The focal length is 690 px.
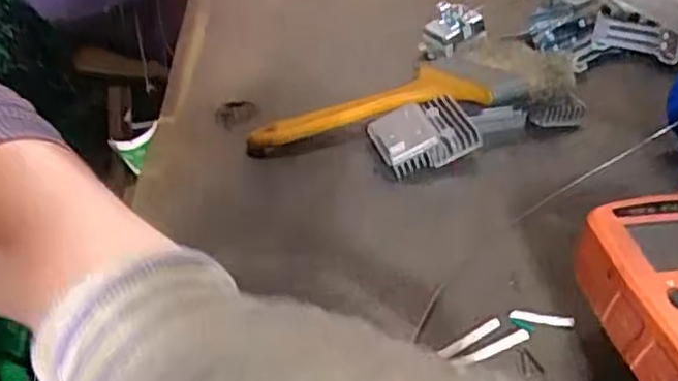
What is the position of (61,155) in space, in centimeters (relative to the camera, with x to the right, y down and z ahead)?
(-10.1, -1.2, 24.8)

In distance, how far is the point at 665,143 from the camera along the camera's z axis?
0.418 m

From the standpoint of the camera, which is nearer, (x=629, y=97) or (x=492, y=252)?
(x=492, y=252)

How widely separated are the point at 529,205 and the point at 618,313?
0.432 ft

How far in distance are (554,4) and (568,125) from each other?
16.9cm

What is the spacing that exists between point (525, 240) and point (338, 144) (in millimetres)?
130

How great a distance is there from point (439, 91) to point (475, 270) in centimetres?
14.1

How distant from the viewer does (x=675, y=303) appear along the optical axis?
23.6 cm

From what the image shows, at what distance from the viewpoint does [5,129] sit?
255 mm

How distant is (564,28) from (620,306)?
1.127 feet

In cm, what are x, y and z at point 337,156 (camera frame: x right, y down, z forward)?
(-0.2, -2.0, 43.0)

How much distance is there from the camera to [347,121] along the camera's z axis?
0.435 meters

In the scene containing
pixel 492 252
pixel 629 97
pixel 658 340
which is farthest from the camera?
pixel 629 97

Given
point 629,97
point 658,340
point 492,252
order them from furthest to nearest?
point 629,97, point 492,252, point 658,340

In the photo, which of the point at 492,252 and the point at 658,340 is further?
the point at 492,252

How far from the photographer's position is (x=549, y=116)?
0.433 m

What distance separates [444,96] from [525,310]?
163 mm

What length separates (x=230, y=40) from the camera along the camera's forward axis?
54.0cm

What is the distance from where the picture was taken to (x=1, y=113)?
0.856 ft

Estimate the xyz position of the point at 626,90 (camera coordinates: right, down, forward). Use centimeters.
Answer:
(20.0, -6.8, 50.4)

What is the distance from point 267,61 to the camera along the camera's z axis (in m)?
0.534

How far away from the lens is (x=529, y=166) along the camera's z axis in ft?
1.359
